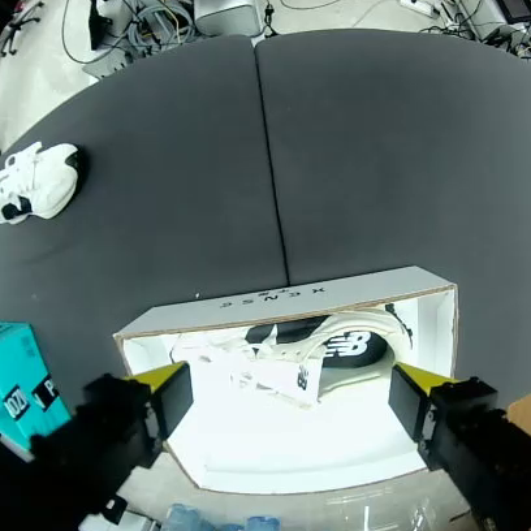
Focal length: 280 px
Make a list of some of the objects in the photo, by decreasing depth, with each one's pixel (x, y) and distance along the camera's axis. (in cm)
- cardboard box: [250, 426], 37.7 cm
- white sneaker: [238, 350], 27.1 cm

